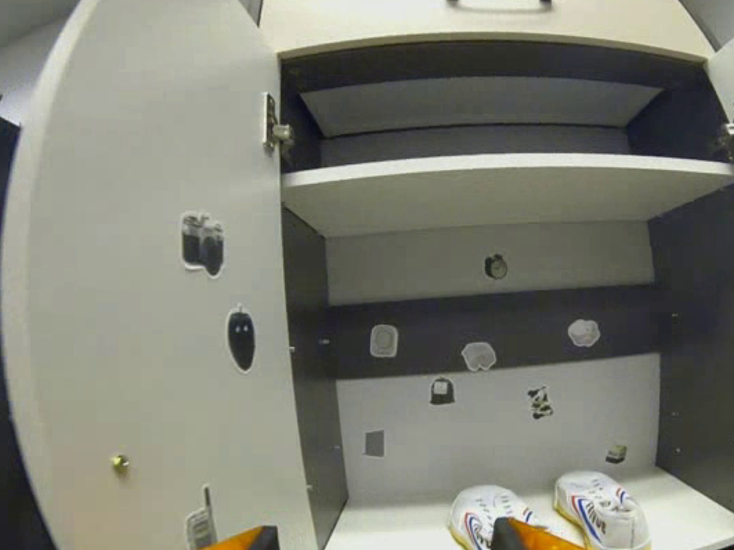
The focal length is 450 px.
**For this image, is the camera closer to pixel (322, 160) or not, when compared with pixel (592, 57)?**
no

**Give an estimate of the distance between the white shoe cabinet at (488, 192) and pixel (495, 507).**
about 417 mm

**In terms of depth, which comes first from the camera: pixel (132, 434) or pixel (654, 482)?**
pixel (132, 434)

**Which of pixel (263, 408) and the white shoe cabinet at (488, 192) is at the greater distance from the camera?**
the white shoe cabinet at (488, 192)

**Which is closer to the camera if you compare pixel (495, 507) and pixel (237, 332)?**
pixel (237, 332)

